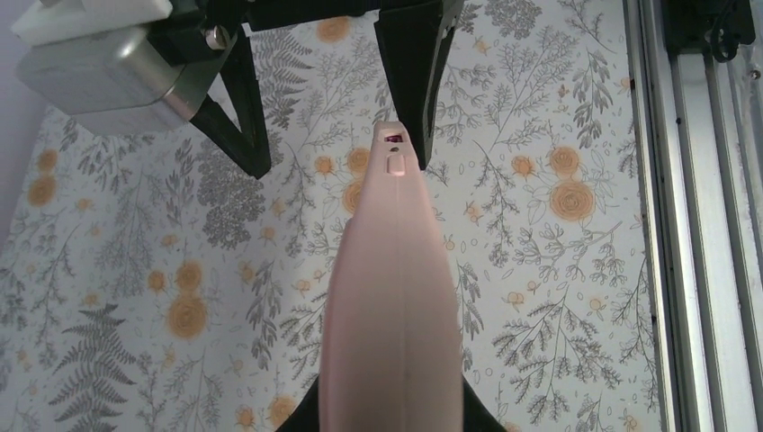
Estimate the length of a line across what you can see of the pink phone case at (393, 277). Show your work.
Physical size ≈ 2.2 cm
Opposite edges: (331, 277), (451, 277)
Size in pixels = 451 - 331 = 120 px
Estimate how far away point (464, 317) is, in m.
0.36
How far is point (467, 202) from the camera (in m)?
0.38
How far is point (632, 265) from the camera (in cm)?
34.3
